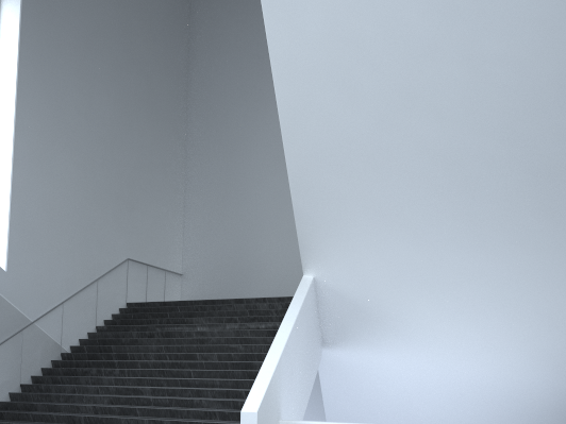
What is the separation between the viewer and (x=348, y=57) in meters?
13.7

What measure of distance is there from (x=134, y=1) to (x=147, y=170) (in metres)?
4.27

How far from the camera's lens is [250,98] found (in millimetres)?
26363

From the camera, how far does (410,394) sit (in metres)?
19.2

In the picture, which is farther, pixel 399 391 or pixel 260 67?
pixel 260 67

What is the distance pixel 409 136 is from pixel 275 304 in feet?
24.1

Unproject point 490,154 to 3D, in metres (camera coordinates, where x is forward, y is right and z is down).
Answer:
(13.47, 2.96, -0.81)

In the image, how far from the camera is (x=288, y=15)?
1380 centimetres

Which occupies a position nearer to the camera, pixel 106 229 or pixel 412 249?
pixel 412 249

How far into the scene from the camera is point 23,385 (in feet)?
61.2

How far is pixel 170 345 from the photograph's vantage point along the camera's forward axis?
19062mm

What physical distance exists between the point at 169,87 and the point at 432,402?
1213 cm

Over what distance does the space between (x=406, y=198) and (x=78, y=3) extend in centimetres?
1034

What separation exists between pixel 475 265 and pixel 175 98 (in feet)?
44.5

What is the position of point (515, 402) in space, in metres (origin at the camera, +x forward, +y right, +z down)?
(17.31, 4.33, 3.54)

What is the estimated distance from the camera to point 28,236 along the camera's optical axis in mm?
19278

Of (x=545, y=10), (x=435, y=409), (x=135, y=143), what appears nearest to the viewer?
(x=545, y=10)

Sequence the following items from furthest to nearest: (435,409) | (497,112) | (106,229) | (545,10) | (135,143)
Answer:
1. (135,143)
2. (106,229)
3. (435,409)
4. (497,112)
5. (545,10)

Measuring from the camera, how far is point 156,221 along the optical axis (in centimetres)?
2523

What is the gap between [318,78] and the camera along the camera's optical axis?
47.0ft

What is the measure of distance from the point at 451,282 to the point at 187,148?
42.8 ft

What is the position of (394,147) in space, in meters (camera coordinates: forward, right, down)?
(14.45, 1.69, -0.98)

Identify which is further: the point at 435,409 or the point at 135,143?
the point at 135,143
